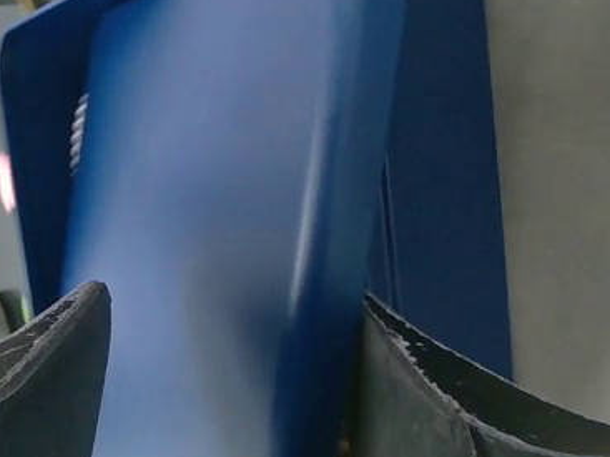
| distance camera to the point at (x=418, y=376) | 9.5 centimetres |
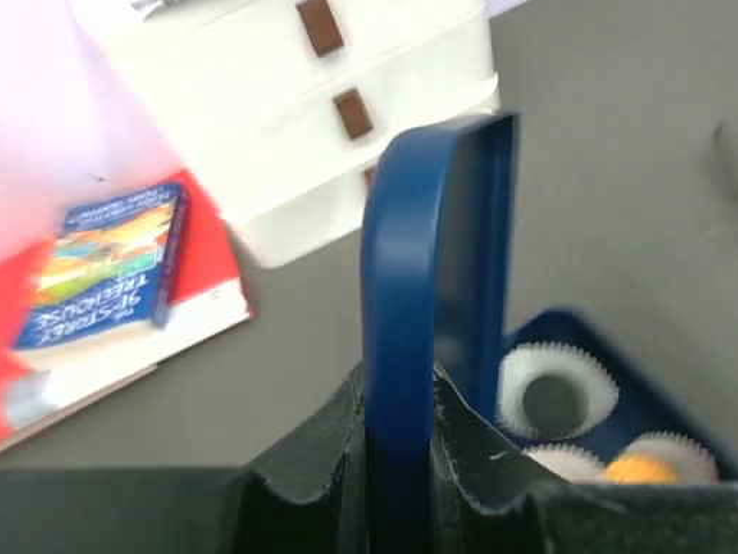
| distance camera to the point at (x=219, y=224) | 58.4 centimetres |
